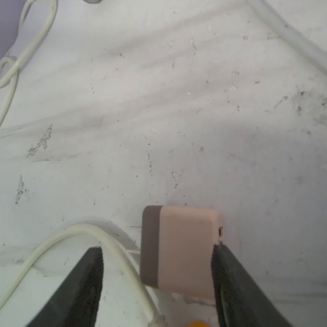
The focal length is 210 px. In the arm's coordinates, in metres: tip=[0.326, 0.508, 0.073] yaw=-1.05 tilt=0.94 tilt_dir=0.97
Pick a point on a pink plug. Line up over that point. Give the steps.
Pink plug: pixel (180, 250)
Going straight down, the gripper lands at: (177, 249)
Offset right in the picture ≈ 0.002 m
Offset up in the picture ≈ 0.000 m
Picture right, in the arm's axes = (cos(yaw), sin(yaw)) = (cos(-1.05), sin(-1.05)) = (0.498, -0.867)
Picture up, in the arm's axes = (-sin(yaw), cos(yaw)) = (0.867, 0.498)
Move = offset right × picture right + offset up × picture up = 0.002 × (0.498, -0.867) + 0.000 × (0.867, 0.498) = (0.001, -0.002) m
Target = tip + move = (0.326, 0.508) + (0.001, -0.002) = (0.327, 0.506) m
Length of the move = √(0.001² + (-0.002)²) = 0.002 m
Lined up before moving (within 0.02 m)? 0.002 < 0.02, so yes
